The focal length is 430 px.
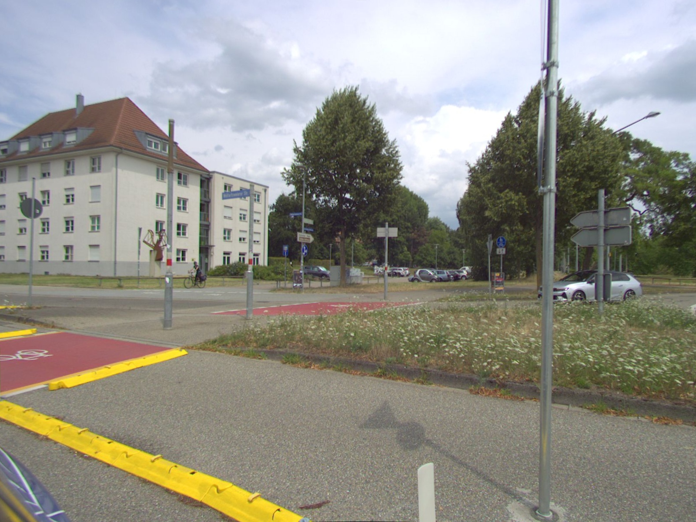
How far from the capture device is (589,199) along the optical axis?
23.9 metres

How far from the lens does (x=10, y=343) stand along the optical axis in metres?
7.67

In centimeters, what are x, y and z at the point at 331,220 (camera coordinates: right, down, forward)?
(-102, -242, 2682)

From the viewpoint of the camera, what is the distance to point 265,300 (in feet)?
63.2

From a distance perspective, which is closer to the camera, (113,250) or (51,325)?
(51,325)

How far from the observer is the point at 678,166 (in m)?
33.9

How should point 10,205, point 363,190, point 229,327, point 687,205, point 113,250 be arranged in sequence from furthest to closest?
1. point 10,205
2. point 113,250
3. point 687,205
4. point 363,190
5. point 229,327

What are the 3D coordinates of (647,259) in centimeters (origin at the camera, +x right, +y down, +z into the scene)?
(5292, -16, 7470)

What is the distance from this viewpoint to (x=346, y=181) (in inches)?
1084

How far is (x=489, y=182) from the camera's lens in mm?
24122

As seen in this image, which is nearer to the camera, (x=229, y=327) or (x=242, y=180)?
(x=229, y=327)

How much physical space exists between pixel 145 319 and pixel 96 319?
3.60 feet

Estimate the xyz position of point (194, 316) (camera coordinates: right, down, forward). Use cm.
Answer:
(-410, 145, 1175)

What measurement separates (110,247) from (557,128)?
44.4 m

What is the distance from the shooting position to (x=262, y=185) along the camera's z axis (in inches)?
2375

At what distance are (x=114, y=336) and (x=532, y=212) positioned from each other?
2464 cm

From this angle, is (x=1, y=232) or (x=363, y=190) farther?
(x=1, y=232)

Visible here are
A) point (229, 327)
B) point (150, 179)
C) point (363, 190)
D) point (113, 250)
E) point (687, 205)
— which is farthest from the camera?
point (150, 179)

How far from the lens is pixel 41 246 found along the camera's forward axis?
44.9 meters

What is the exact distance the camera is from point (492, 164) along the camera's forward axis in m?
25.9

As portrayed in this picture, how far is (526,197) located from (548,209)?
1236mm

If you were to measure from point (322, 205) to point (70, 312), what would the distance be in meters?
16.6

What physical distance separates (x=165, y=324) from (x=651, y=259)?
3408 inches
